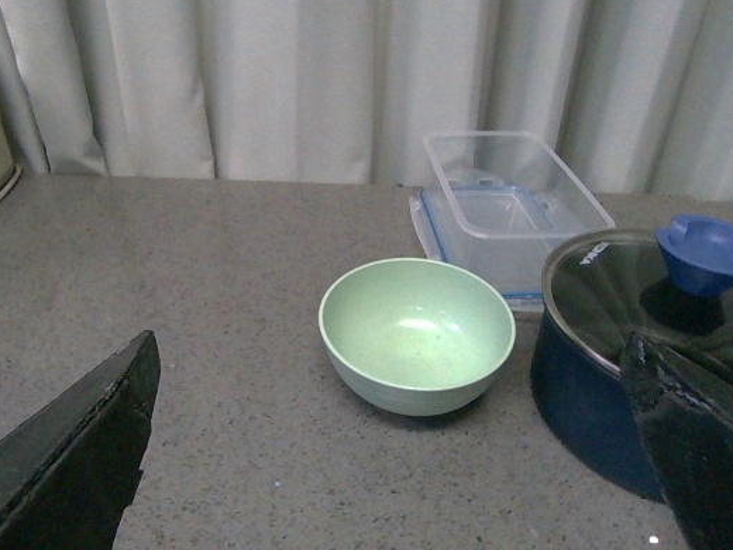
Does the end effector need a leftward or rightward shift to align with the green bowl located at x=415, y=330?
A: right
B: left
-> A
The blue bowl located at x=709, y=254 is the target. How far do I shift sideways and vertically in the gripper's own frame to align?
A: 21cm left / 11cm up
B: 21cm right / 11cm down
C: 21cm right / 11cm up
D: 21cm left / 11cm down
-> B
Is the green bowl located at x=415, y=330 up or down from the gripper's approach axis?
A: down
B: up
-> A
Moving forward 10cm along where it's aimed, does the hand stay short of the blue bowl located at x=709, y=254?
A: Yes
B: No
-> A
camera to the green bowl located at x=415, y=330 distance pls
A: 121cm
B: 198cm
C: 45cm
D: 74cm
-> C
